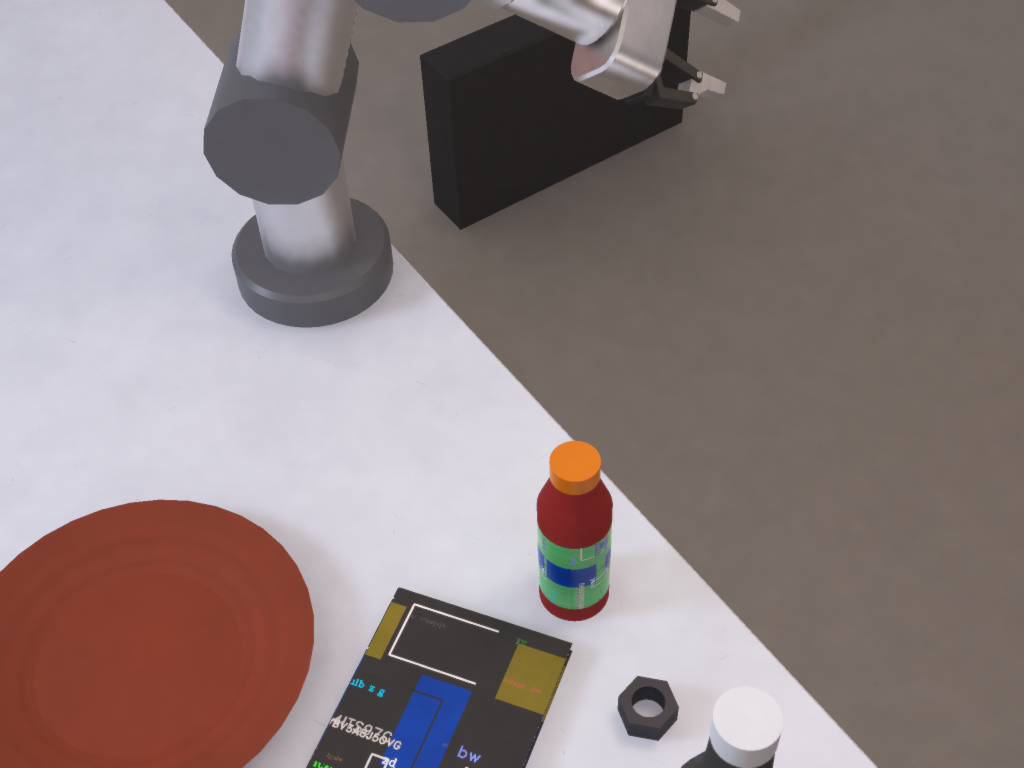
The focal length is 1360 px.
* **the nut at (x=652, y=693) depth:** 84.0 centimetres
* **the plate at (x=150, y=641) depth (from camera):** 88.0 centimetres
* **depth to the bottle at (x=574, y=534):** 81.0 centimetres
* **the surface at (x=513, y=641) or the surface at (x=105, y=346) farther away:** the surface at (x=105, y=346)
